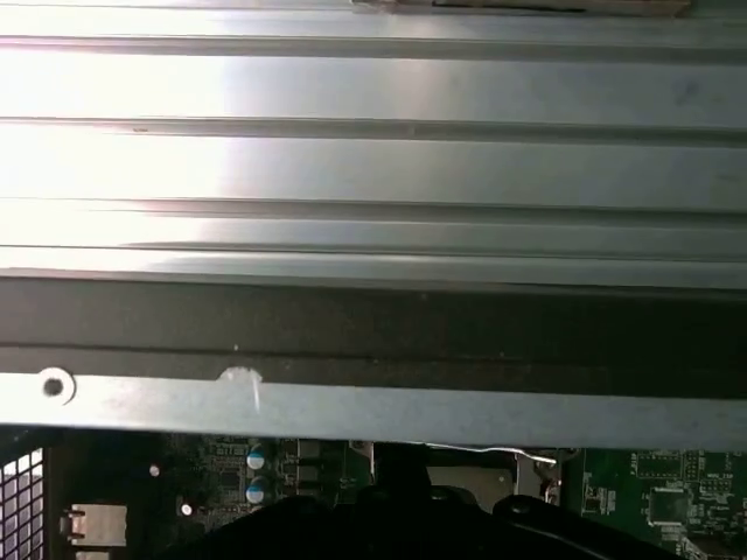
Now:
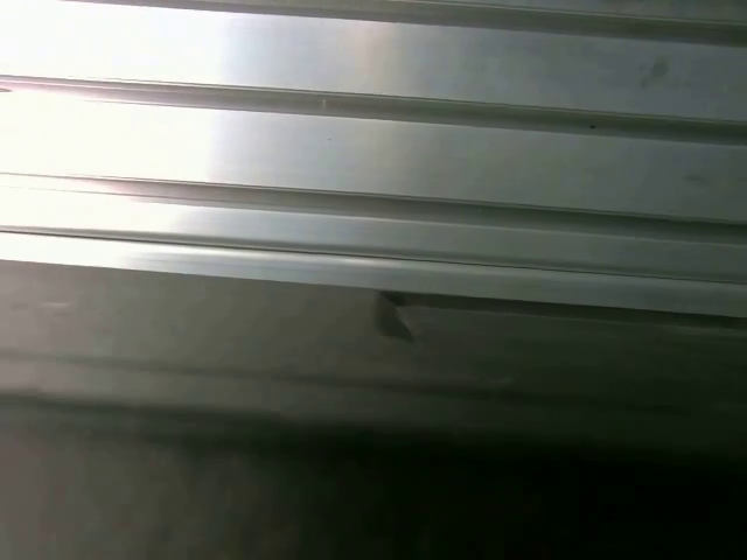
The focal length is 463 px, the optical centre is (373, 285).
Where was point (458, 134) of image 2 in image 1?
[526, 150]
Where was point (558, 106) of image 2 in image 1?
[608, 123]
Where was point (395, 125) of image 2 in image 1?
[473, 145]
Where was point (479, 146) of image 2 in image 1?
[543, 159]
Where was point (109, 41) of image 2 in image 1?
[233, 87]
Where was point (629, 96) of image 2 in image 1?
[667, 112]
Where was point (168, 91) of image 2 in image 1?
[283, 125]
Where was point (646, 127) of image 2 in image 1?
[681, 137]
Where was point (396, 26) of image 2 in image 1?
[471, 63]
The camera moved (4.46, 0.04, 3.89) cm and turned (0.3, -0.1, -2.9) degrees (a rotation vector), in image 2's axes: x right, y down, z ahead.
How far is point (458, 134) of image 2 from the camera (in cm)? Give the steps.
In image 1: (526, 150)
Lens distortion: small
With the camera's turn undone = (526, 150) rotated by (-0.3, 0.1, 2.9) degrees = (533, 160)
Disparity in x = 533 - 458 = 75 px
Pixels from centre = 533 - 373 = 160 px
Depth = (focal length * move right - pixels from centre * move ahead) / disparity = (463 * 4.46 - 160 * 3.89) / 75 = (2064.98 - 622.4) / 75 = 1442.58 / 75 = 19.2 cm
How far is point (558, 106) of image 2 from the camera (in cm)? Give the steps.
In image 1: (608, 123)
Lens distortion: small
With the camera's turn undone = (608, 123) rotated by (-0.3, 0.1, 2.9) degrees = (616, 138)
Disparity in x = 616 - 558 = 58 px
Pixels from centre = 616 - 373 = 243 px
Depth = (focal length * move right - pixels from centre * move ahead) / disparity = (463 * 4.46 - 243 * 3.89) / 58 = (2064.98 - 945.27) / 58 = 1119.71 / 58 = 19.3 cm
